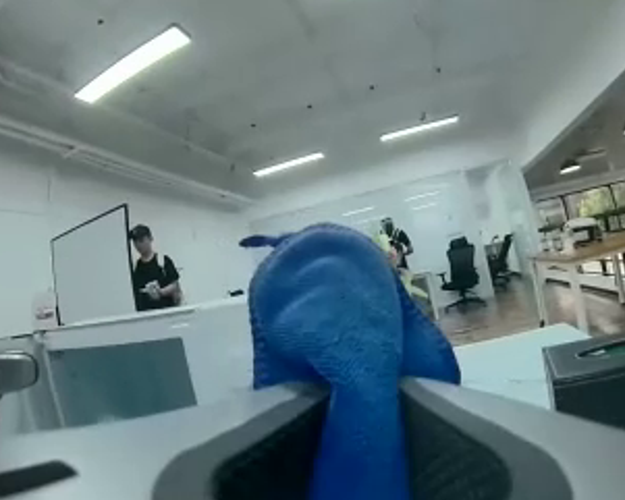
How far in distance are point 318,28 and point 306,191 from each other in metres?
3.47

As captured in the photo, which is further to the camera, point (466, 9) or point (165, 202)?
point (165, 202)

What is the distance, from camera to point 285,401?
0.291ft

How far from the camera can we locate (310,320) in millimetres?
105

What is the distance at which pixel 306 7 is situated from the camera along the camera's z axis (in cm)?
282.4

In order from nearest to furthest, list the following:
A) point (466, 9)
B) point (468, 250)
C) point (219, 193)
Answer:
1. point (466, 9)
2. point (468, 250)
3. point (219, 193)

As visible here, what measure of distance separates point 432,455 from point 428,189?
584.2cm

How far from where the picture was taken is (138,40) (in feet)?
9.43

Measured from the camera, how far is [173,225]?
5.07m

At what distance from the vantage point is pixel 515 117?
15.888 feet

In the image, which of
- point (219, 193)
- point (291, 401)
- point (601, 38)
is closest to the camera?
point (291, 401)

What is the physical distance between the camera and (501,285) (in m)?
4.95

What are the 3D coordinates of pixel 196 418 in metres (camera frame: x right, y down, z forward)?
(-0.030, 0.042, 0.074)

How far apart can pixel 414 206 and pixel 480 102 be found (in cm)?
244.5

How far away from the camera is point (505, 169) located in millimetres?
5013

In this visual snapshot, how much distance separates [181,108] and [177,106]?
3.13 inches

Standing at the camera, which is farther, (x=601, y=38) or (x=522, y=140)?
(x=522, y=140)

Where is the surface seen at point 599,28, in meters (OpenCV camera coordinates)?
(2.765, -2.218, 1.862)

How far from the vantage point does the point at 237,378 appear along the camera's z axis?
0.34m

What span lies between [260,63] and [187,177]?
226.6 cm

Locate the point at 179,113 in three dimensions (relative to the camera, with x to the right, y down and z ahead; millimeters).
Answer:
(-2093, -2053, 4499)

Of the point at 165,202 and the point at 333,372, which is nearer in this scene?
the point at 333,372

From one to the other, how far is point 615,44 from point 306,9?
3219mm
